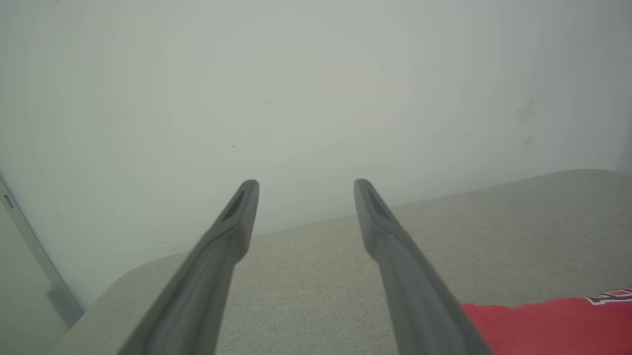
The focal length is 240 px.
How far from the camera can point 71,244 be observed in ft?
2.134

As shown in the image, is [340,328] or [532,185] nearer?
[340,328]

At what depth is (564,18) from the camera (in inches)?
23.92

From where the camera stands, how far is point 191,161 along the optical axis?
0.614 m

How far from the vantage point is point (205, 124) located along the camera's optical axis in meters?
0.590

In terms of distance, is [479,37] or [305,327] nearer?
[305,327]

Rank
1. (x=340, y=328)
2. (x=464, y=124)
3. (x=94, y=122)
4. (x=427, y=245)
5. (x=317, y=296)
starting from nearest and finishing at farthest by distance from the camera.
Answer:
1. (x=340, y=328)
2. (x=317, y=296)
3. (x=427, y=245)
4. (x=94, y=122)
5. (x=464, y=124)

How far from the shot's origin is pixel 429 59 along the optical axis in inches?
23.74

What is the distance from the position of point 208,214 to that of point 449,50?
76.5cm

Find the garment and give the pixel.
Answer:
(543, 320)

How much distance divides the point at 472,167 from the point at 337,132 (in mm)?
431

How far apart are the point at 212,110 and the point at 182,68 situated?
0.358 feet

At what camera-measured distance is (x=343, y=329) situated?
0.863ft

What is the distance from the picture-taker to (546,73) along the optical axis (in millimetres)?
652

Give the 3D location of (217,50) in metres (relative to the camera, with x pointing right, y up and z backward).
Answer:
(-0.221, 0.270, -0.543)

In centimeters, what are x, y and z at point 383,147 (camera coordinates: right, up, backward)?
(18.6, 6.1, -66.2)

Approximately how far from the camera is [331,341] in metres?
0.252

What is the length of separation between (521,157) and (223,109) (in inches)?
34.47
